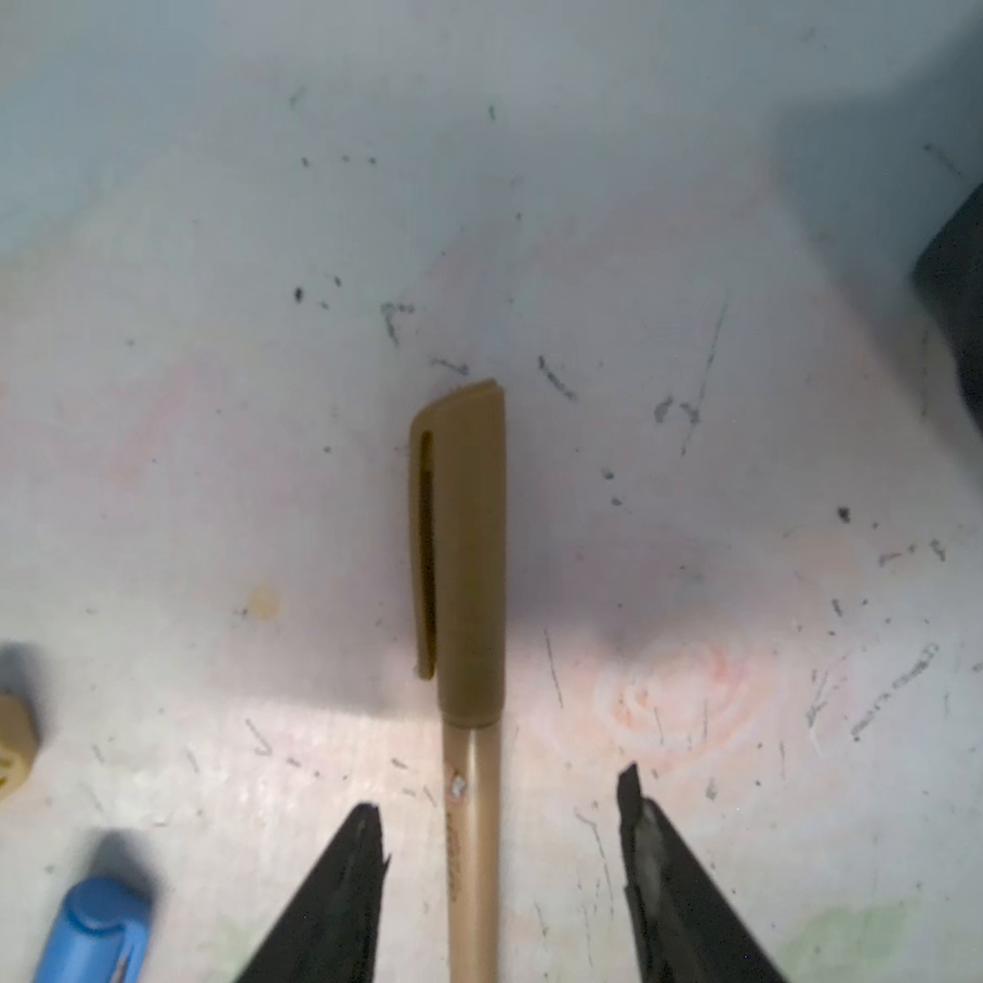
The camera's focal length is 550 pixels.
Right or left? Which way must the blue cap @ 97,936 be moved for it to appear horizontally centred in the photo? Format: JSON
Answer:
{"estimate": "right"}
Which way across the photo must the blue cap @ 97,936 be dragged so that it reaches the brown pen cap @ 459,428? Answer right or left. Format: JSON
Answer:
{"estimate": "right"}
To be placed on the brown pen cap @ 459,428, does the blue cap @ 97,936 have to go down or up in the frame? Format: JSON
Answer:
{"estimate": "up"}
